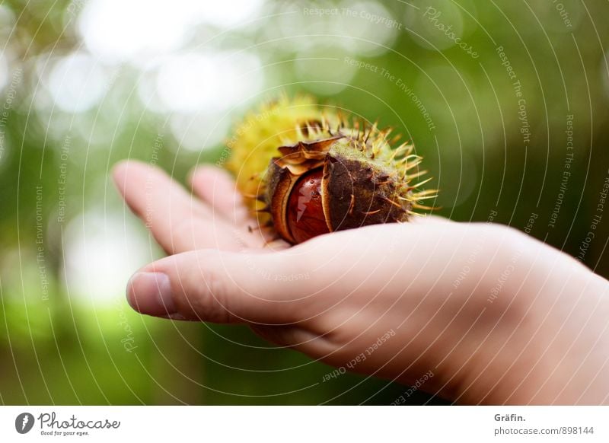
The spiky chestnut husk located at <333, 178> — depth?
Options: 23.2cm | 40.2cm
23.2cm
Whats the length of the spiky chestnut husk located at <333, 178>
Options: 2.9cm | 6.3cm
6.3cm
